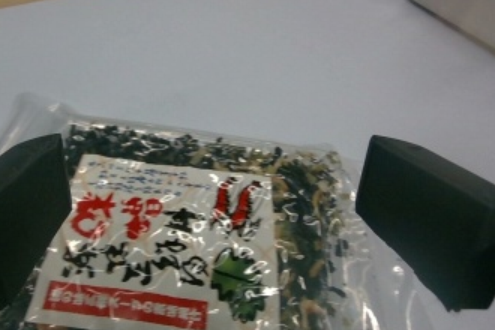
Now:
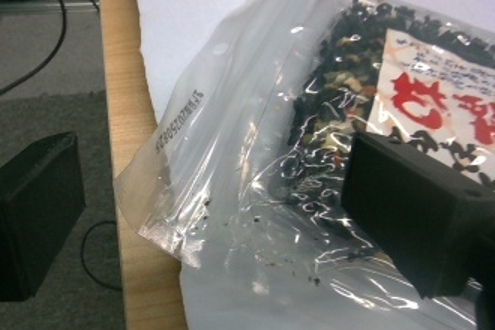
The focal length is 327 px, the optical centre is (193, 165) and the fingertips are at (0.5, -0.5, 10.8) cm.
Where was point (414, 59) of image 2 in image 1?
[99, 177]
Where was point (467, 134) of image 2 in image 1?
[121, 234]
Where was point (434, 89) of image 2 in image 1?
[108, 200]
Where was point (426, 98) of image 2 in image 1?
[98, 211]
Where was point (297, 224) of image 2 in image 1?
out of view
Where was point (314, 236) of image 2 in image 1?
out of view
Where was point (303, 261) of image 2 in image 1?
out of view
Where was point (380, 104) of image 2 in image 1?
[60, 230]
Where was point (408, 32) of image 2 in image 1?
[99, 152]
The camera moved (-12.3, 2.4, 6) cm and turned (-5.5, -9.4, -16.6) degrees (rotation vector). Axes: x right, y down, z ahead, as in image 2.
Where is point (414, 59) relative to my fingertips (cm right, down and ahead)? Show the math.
Match in image 1: (99, 177)
Lens distortion: small
Without the rotation = (99, 177) rotated by (5.5, 9.4, 16.6) degrees = (159, 127)
Disparity in x = 159 − 414 = -255 px
Pixels from centre = 159 − 193 = -34 px
Depth = (focal length × move right − pixels from centre × move ahead) / disparity = (327 × (-12.3) − (-34) × 6) / (-255) = (-4022.1 − (-204)) / (-255) = -3818.1 / (-255) = 15.0 cm
Right of the camera ≈ 10.3 cm
Down from the camera ≈ -4.9 cm
From the fingertips = (right, down, depth) − fingertips = (10.3, -4.9, 15.0) − (0.5, -0.5, 10.8) = (9.8, -4.4, 4.2) cm
Is that point where the fingertips would close? no
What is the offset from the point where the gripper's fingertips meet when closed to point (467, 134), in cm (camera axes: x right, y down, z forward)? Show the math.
Match in image 1: (121, 234)
Lens distortion: small
Without the rotation = (121, 234) rotated by (5.5, 9.4, 16.6) degrees = (164, 186)
Disparity in x = 164 − 467 = -303 px
Pixels from centre = 164 − 193 = -29 px
Depth = (focal length × move right − pixels from centre × move ahead) / disparity = (327 × (-12.3) − (-29) × 6) / (-303) = (-4022.1 − (-174)) / (-303) = -3848.1 / (-303) = 12.7 cm
Right of the camera ≈ 10.8 cm
Down from the camera ≈ -1.2 cm
From the fingertips = (right, down, depth) − fingertips = (10.8, -1.2, 12.7) − (0.5, -0.5, 10.8) = (10.3, -0.7, 1.9) cm
Is that point where the fingertips would close? no
